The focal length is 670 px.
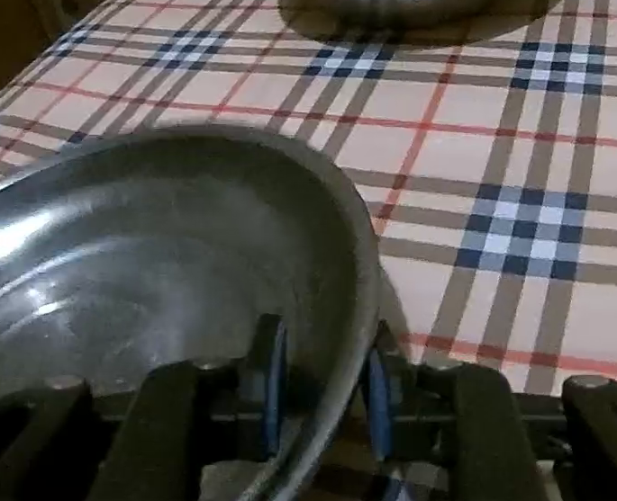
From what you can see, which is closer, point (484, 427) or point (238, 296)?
point (484, 427)

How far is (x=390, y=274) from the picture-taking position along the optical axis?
8.57 inches

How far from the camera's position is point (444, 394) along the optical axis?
9.8cm

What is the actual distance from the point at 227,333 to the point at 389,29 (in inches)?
7.98

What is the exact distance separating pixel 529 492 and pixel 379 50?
276mm

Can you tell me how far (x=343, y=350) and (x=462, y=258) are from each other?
0.10 meters

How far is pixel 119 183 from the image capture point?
222 mm

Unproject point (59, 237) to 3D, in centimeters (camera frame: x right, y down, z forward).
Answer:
(-8.6, -0.3, 22.3)

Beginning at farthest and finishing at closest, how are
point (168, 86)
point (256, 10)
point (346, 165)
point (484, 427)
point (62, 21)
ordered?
point (62, 21) → point (256, 10) → point (168, 86) → point (346, 165) → point (484, 427)

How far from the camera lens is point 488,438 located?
7.7 centimetres

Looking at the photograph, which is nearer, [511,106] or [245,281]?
[245,281]

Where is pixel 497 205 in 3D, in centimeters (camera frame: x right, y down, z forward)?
(6.5, -1.5, 22.6)

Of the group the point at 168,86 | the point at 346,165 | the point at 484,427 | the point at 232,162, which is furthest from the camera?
the point at 168,86

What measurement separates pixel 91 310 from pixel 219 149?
0.217ft

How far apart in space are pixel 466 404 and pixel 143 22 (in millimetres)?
362

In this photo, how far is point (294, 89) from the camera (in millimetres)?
304

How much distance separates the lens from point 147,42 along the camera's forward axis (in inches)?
14.55

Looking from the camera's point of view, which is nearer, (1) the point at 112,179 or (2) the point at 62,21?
(1) the point at 112,179

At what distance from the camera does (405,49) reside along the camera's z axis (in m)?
0.31

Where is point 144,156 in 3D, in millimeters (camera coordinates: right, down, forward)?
(-55, -31, 219)

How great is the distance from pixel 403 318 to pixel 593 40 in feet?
0.57

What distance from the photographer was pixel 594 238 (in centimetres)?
20.5

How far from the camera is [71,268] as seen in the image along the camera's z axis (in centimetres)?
21.8
